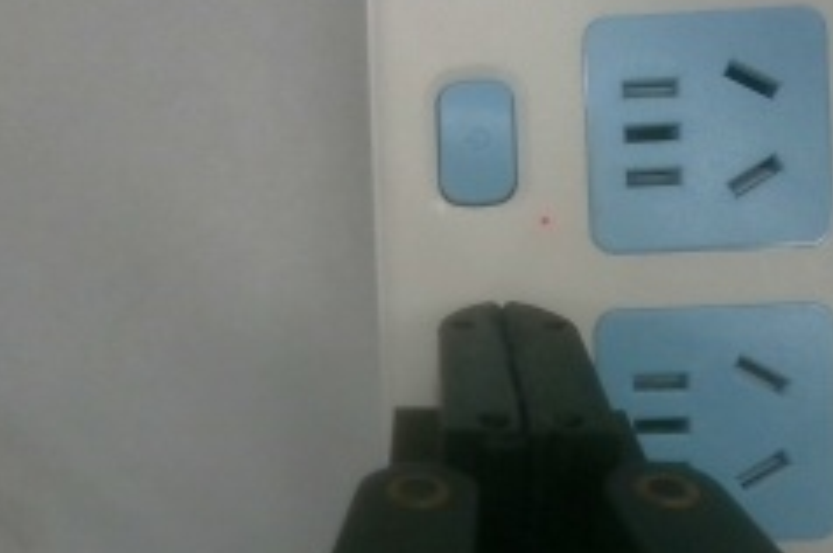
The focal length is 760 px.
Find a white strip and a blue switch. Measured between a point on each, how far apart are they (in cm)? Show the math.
White strip: pixel (407, 159), depth ≈ 11.1 cm
Blue switch: pixel (474, 141), depth ≈ 10.9 cm
Offset across the image ≈ 1.0 cm
Depth offset = 11.1 - 10.9 = 0.2 cm
Straight-line distance = √(offset across the image² + depth offset²) = √(1.0² + 0.2²) = 1.0 cm
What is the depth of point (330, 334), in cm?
14.1
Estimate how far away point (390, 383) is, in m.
0.101
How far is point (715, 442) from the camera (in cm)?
10.8
